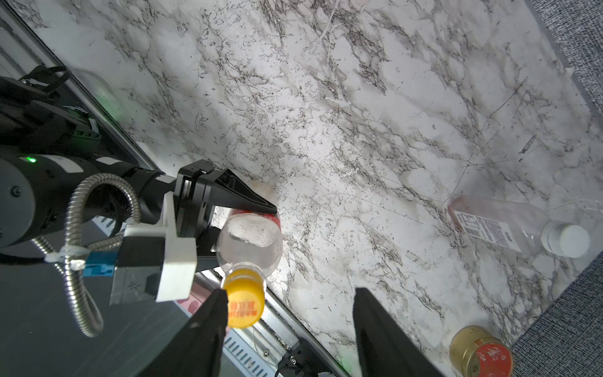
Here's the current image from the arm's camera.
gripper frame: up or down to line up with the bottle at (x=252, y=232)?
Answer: down
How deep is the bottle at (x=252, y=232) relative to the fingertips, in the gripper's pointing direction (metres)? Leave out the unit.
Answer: 0.100
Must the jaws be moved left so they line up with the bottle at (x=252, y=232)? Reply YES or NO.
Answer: YES.
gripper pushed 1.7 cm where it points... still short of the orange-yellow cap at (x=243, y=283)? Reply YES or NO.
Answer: YES.
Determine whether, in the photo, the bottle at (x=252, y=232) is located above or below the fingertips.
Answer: Above.
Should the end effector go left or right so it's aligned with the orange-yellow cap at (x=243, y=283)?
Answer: left
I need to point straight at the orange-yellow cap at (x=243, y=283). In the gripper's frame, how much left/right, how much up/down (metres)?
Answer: left: 0.034 / down: 0.031
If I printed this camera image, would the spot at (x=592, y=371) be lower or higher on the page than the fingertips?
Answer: Lower.
